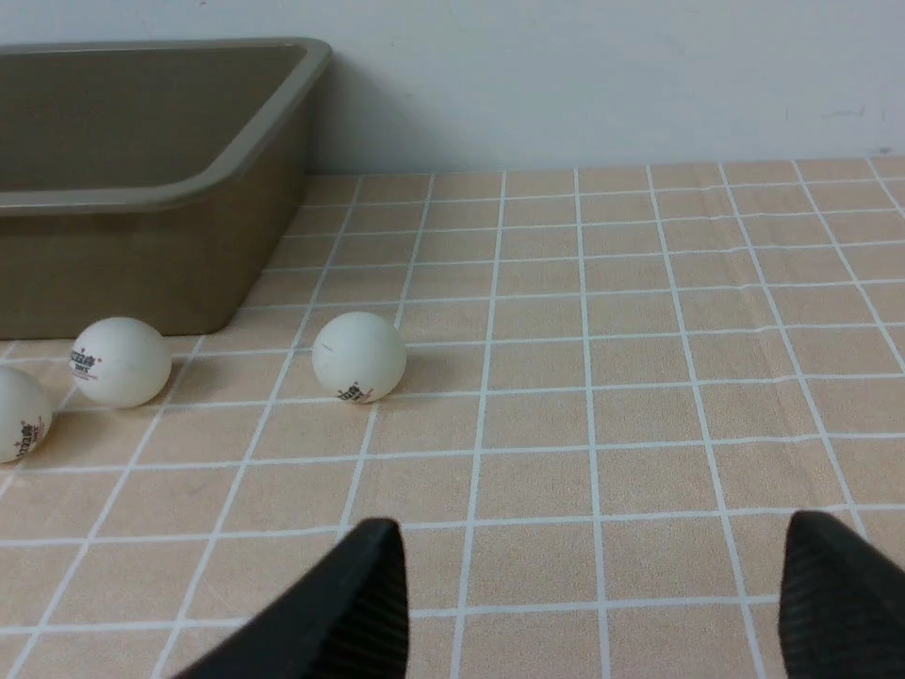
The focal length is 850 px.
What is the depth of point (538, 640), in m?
0.28
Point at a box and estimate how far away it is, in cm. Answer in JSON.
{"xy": [133, 256], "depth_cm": 38.3}
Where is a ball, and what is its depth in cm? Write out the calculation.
Position in the image: (358, 357)
Edge pixels: (311, 357), (406, 357)
Apparent span = 406 - 311 = 95 px
Actual span ≈ 4.0 cm
Depth = focal length * actual span / apparent span = 850 * 4.0 / 95 = 35.8 cm
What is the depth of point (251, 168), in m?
0.39
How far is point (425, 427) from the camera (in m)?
0.37
